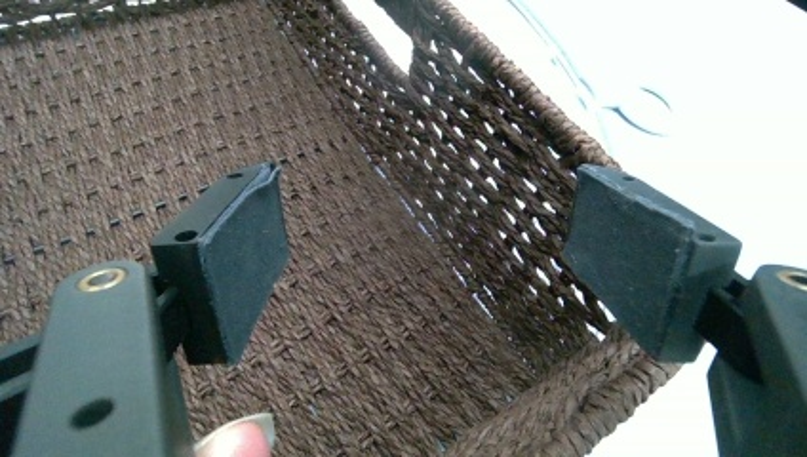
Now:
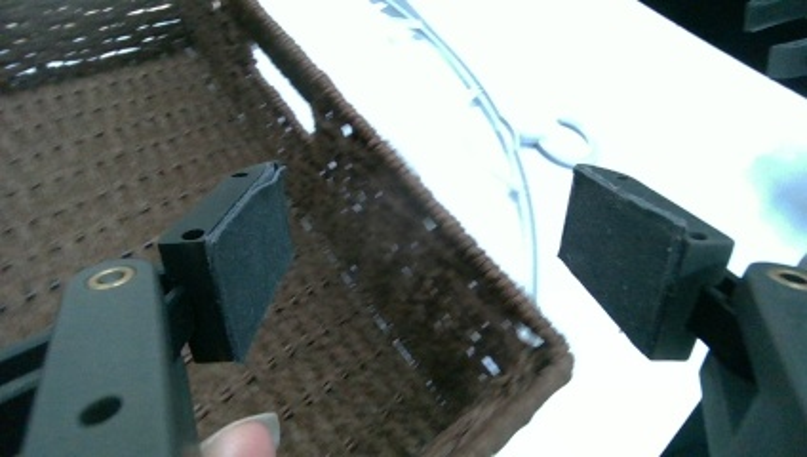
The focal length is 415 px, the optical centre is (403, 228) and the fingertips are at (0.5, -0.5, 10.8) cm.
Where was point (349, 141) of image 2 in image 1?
[458, 68]
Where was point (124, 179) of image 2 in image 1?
[200, 117]
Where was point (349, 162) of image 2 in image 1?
[449, 95]
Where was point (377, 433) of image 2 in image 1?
[458, 383]
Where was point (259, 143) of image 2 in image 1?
[333, 89]
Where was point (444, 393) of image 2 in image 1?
[524, 351]
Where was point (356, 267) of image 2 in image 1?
[433, 218]
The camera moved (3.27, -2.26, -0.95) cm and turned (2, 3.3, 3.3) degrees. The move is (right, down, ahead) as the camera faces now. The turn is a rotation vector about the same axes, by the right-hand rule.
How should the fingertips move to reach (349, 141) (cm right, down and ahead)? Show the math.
Match in image 1: (458, 68)
Lens distortion: small
With the camera's turn undone = (458, 68) rotated by (-2, -3.3, -3.3) degrees = (425, 83)
Disparity in x = 425 - 349 = 76 px
Pixels from centre = 425 - 403 = 22 px
Depth = (focal length * move right - pixels from centre * move ahead) / disparity = (415 * 3.27 - 22 * (-0.95)) / 76 = (1357.05 - (-20.9)) / 76 = 1377.95 / 76 = 18.1 cm
Right of the camera = (x - centre x) * depth / focal length = (349 - 403) * 18.1 / 415 = -2.4 cm
Down from the camera = (y - centre y) * depth / focal length = (141 - 228) * 18.1 / 415 = -3.8 cm
Offset = (right, down, depth) - fingertips = (-2.4, -3.8, 18.1) - (0.5, -0.5, 10.8) = (-2.9, -3.3, 7.3) cm
Between the fingers? no
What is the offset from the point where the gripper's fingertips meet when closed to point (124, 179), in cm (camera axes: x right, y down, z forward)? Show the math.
Match in image 1: (200, 117)
Lens distortion: small
With the camera's turn undone = (200, 117) rotated by (-2, -3.3, -3.3) degrees = (165, 142)
Disparity in x = 165 - 124 = 41 px
Pixels from centre = 165 - 403 = -238 px
Depth = (focal length * move right - pixels from centre * move ahead) / disparity = (415 * 3.27 - (-238) * (-0.95)) / 41 = (1357.05 - 226.1) / 41 = 1130.95 / 41 = 27.6 cm
Right of the camera: about -18.8 cm
Down from the camera: about -3.3 cm
Offset = (right, down, depth) - fingertips = (-18.8, -3.3, 27.6) - (0.5, -0.5, 10.8) = (-19.3, -2.8, 16.8) cm
Between the fingers? no
